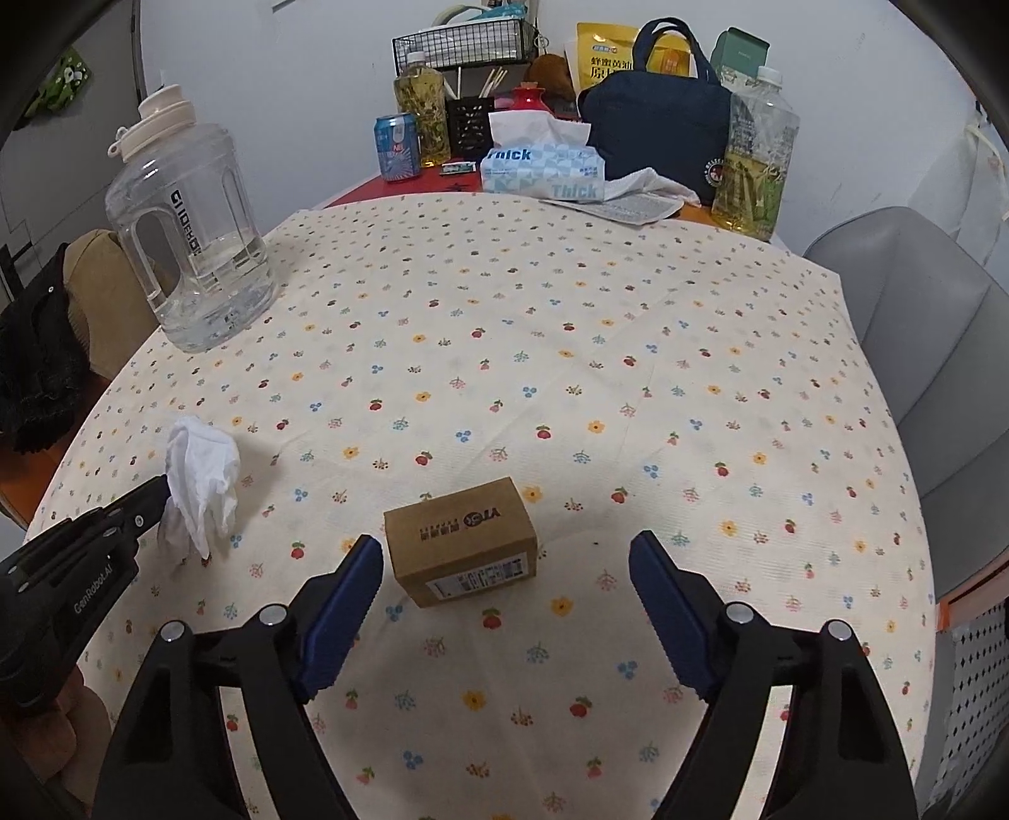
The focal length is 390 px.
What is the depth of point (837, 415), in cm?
18.3
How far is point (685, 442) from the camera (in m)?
0.175
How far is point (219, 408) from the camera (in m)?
0.202
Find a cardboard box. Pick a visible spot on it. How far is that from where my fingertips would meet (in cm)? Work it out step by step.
Where the fingertips would meet: at (507, 539), depth ≈ 12.9 cm
Cardboard box: at (459, 548), depth ≈ 11.5 cm
Ahead = object depth - fingertip depth = 11.5 - 12.9 = -1.4 cm
Right of the fingertips ≈ -1.5 cm
Down from the fingertips ≈ -0.1 cm
Total distance = √(ahead² + right² + down²) = √((-1.4)² + (-1.5)² + (-0.1)²) = 2.1 cm
